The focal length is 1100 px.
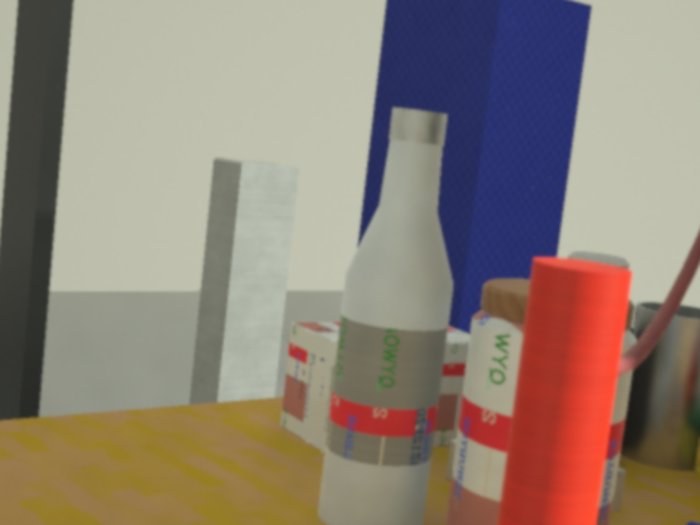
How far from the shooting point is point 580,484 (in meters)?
0.28

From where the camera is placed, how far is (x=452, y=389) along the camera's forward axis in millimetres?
780

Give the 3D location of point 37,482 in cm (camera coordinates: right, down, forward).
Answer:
(-17.3, 12.3, 63.5)

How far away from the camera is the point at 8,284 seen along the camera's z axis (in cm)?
266.8

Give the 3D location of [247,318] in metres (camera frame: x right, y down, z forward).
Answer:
(-0.181, 0.101, 2.003)

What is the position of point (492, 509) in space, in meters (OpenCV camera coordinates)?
(0.073, 0.127, 0.560)

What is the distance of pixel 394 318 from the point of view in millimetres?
585

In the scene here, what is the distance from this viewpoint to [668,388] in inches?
30.69

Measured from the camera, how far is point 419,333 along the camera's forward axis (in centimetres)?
58.8

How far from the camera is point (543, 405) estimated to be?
0.931ft

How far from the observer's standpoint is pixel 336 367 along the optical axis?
0.61m

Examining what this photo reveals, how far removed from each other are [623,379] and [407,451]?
4.87 inches

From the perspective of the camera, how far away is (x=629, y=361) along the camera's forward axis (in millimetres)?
337
